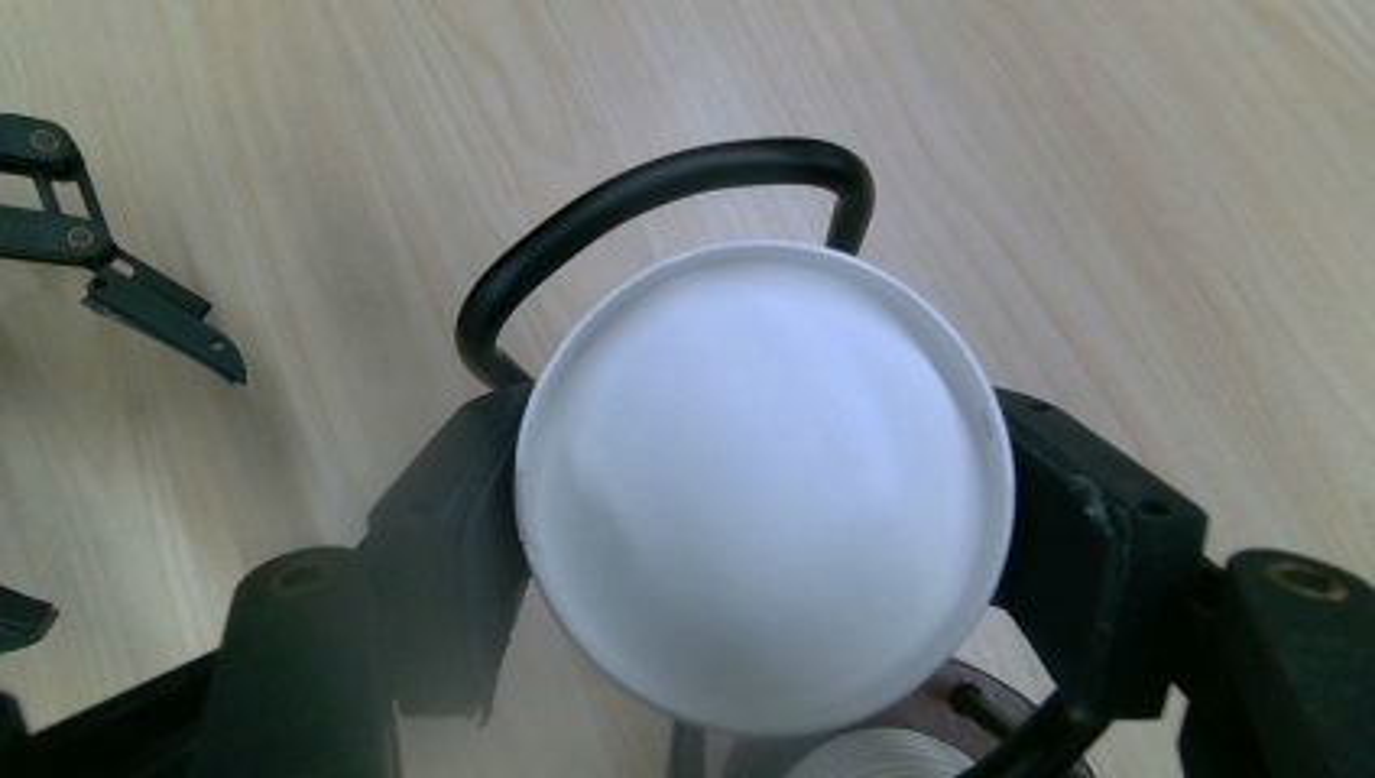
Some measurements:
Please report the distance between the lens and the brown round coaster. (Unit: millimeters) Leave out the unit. 186
